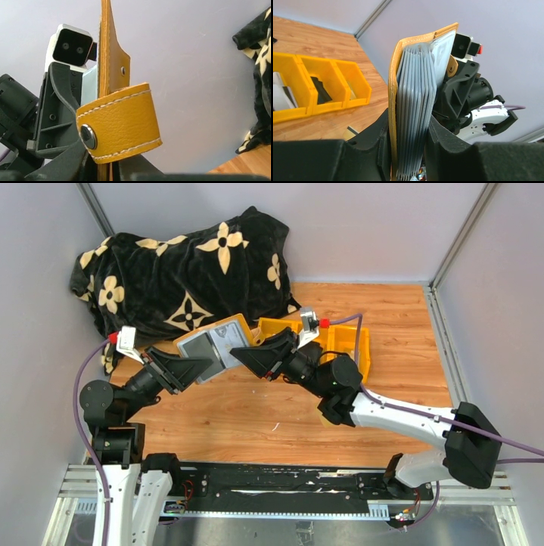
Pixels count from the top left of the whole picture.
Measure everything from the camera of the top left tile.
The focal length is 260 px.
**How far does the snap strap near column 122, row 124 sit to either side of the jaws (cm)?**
Approximately 0.8 cm right.

